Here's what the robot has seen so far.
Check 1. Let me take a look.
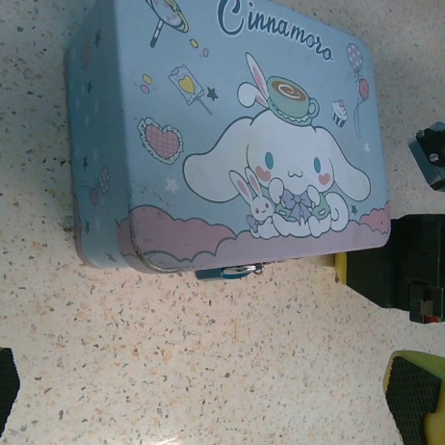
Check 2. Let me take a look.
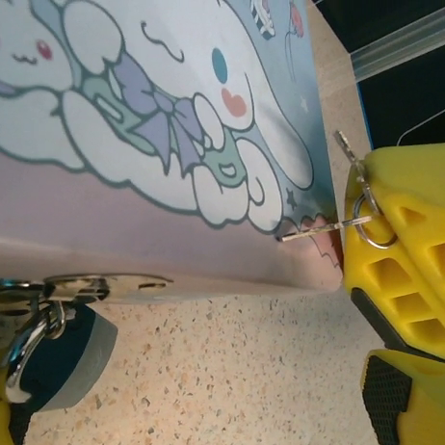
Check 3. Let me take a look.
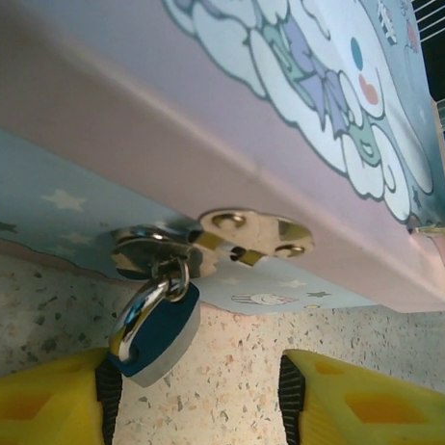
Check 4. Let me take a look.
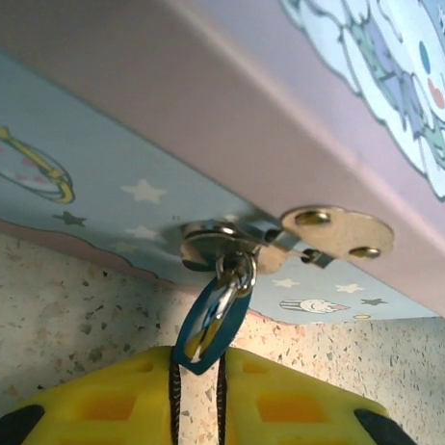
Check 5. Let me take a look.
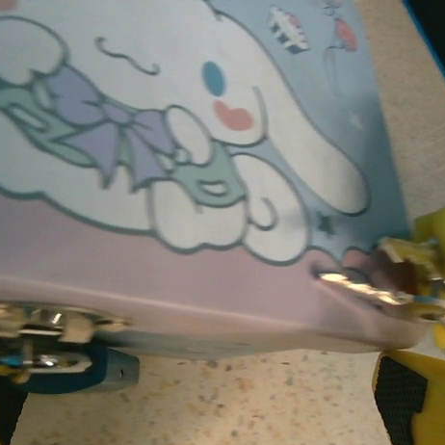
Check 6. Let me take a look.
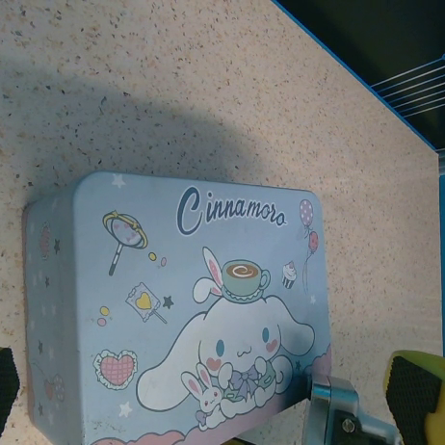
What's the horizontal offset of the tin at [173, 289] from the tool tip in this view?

1.1 centimetres left.

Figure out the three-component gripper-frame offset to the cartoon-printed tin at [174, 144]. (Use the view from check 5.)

0.4 centimetres left, then 5.8 centimetres up, then 0.8 centimetres back.

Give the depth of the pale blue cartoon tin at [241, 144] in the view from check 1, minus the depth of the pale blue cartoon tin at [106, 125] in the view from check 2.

11.6 centimetres.

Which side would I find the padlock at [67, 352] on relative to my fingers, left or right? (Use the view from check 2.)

Left.

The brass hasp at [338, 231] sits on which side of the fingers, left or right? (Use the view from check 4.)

Right.

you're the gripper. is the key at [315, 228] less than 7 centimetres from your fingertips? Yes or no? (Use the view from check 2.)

Yes.

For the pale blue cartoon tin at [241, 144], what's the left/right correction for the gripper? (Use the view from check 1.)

1.8 centimetres right.

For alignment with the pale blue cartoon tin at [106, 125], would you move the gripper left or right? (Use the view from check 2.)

Left.

